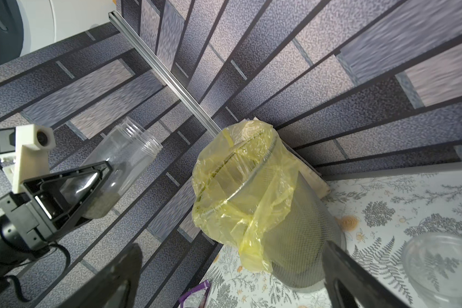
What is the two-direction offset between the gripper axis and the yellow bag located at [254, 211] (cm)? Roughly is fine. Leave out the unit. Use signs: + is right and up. (4, -13)
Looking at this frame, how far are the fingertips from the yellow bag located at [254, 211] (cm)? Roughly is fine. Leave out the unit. 21
